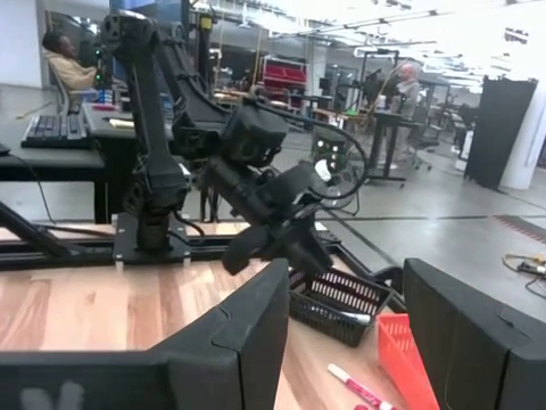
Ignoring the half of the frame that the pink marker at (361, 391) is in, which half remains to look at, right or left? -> Left
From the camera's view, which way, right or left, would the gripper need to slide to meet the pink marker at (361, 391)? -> Right
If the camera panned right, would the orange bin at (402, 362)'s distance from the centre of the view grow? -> No
